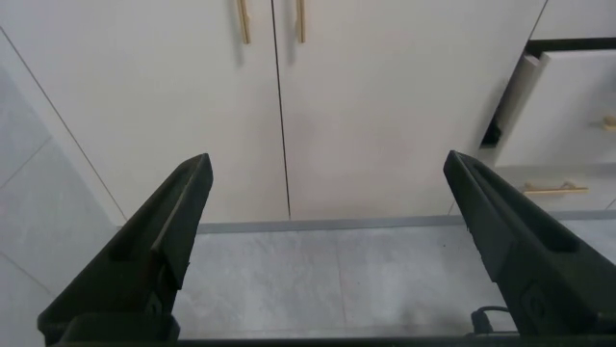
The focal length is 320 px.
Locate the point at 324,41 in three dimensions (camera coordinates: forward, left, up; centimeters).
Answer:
(49.5, -2.8, 21.6)

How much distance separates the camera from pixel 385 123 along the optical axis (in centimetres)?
61.7

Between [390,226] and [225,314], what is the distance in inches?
20.44

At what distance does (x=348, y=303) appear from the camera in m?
0.796

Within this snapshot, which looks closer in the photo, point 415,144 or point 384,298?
point 415,144

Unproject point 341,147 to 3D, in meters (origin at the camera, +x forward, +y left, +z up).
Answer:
(0.657, -0.071, 0.063)

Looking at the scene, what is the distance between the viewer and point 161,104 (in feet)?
1.828

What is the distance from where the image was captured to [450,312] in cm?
77.1

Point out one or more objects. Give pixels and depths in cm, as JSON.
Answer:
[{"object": "cabinet doors", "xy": [288, 106], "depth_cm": 57.8}, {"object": "ajar drawer", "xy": [568, 96], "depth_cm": 59.7}]

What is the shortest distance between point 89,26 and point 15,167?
0.883 ft

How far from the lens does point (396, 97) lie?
57.7cm

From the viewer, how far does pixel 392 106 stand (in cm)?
59.1

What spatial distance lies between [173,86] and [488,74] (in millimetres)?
553

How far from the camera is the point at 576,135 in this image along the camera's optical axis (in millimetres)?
668

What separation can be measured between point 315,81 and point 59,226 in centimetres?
56.7

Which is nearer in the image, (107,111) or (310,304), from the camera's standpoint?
(107,111)

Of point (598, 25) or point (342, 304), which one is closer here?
point (598, 25)

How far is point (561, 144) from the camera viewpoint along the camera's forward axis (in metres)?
0.684
